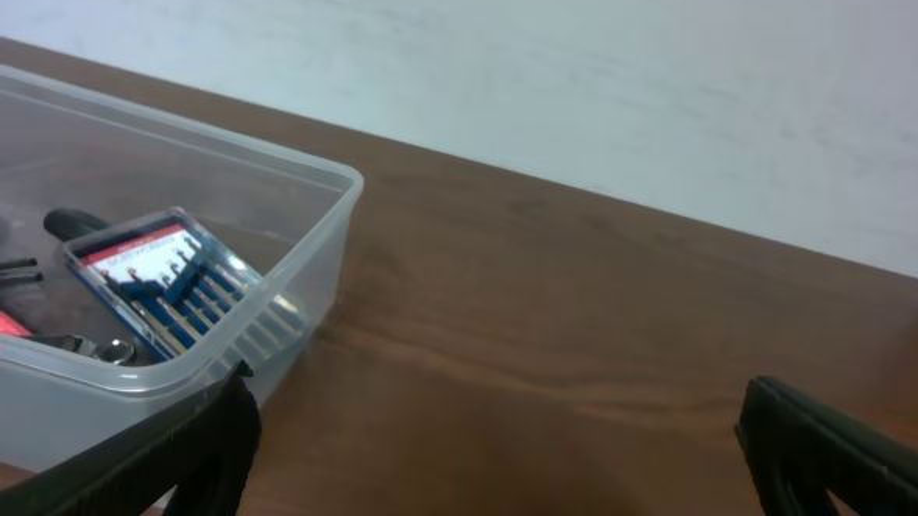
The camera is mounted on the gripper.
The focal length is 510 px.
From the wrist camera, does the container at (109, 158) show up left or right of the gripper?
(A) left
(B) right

(A)

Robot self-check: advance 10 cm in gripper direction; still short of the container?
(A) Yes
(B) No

(A)

